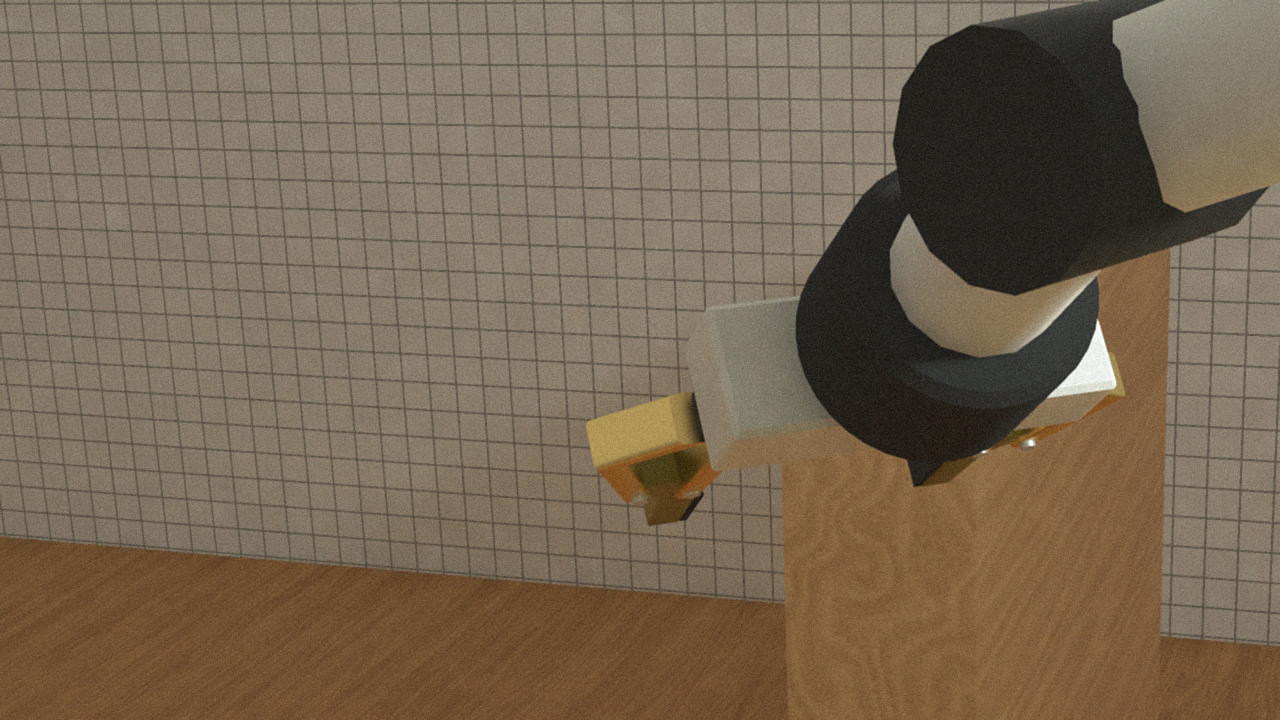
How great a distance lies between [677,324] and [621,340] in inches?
2.93

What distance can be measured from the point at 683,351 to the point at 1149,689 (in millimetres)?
792

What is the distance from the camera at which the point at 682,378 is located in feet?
8.49

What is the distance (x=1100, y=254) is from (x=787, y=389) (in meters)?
0.13

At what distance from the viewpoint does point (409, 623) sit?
8.622 feet

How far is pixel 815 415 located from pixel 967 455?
3.8 cm

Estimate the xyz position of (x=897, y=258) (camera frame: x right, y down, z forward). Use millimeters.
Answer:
(59, -23, 498)

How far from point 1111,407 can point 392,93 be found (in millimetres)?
1173

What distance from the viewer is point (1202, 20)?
0.41 meters

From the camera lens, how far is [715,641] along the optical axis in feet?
8.33

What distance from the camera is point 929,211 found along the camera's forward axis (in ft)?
1.45

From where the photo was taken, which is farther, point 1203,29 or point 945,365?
point 945,365

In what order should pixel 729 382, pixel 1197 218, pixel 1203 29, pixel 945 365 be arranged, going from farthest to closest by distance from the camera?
pixel 729 382
pixel 945 365
pixel 1197 218
pixel 1203 29

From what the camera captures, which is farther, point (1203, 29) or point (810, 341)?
point (810, 341)

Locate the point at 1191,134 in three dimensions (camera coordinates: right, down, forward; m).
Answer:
(0.103, -0.042, 0.407)

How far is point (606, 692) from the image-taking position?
7.943ft

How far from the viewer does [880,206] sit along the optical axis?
0.51 m

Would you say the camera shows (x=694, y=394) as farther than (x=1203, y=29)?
Yes

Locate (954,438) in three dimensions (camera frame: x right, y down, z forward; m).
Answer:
(0.074, 0.019, 0.516)

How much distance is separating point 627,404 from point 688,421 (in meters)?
2.06

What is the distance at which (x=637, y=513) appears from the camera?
104.74 inches

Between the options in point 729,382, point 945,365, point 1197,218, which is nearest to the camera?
point 1197,218

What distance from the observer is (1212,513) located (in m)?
2.44
